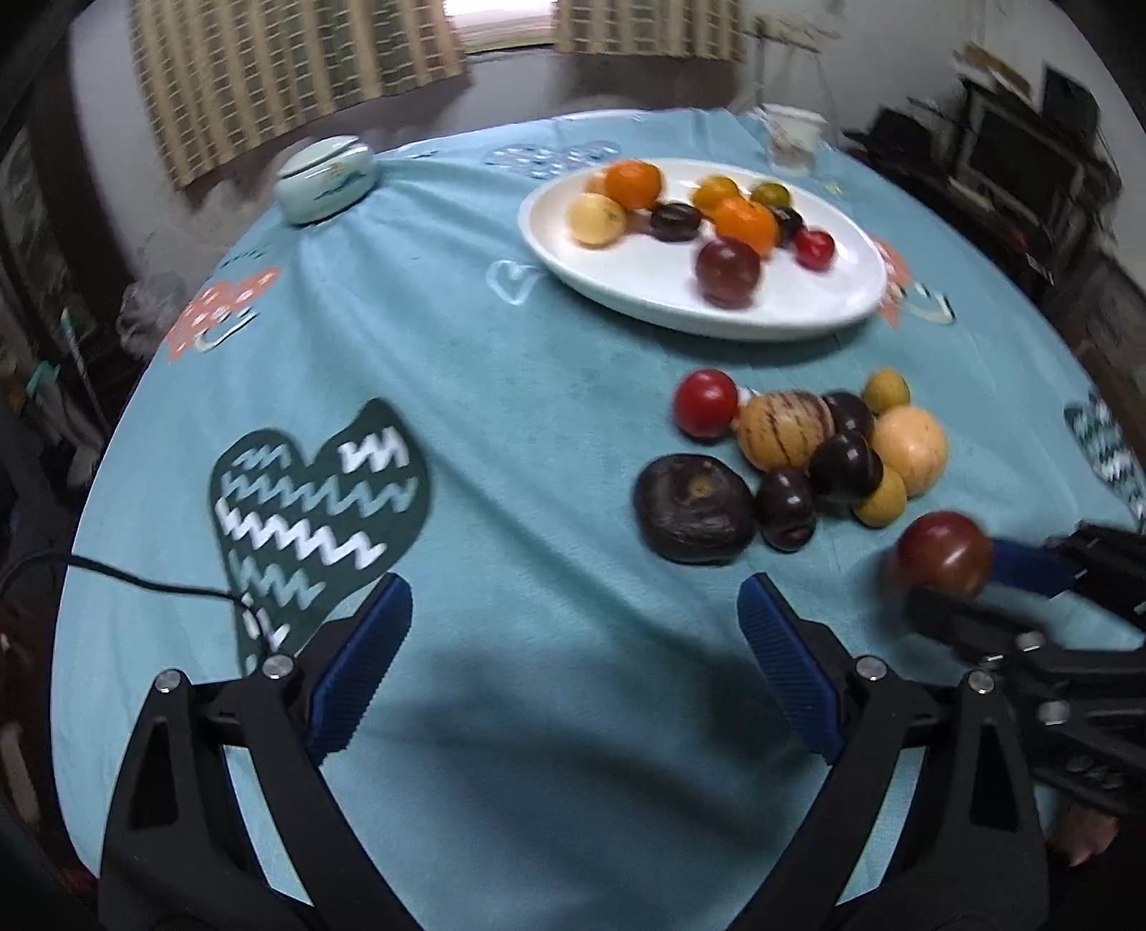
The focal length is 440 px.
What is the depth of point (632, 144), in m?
0.448
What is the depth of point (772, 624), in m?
0.090
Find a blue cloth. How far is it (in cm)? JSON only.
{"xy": [571, 751], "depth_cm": 12.2}
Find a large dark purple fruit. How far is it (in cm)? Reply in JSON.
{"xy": [694, 505], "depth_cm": 15.1}
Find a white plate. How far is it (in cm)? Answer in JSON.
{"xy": [642, 279], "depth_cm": 25.9}
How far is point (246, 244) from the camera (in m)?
0.404
